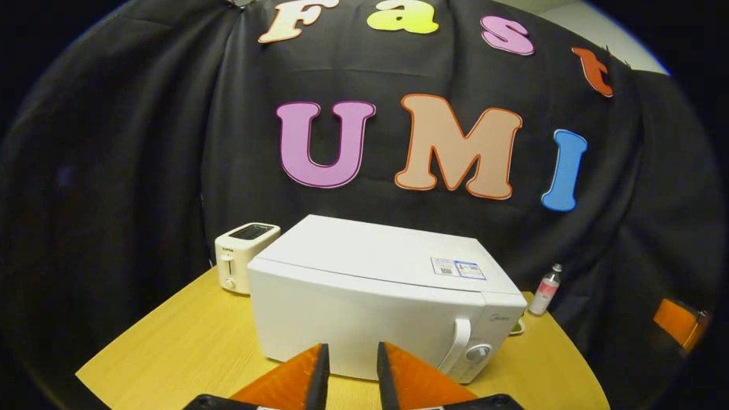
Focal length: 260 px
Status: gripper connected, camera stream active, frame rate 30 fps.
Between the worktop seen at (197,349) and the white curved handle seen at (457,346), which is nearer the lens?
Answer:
The white curved handle
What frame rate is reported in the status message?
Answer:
30 fps
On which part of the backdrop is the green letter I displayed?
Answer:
The letter I is blue rather than green, and it is on the right side of the backdrop.
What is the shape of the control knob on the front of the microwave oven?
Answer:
Round
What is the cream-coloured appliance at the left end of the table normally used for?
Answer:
It is normally used for toasting slices of bread.
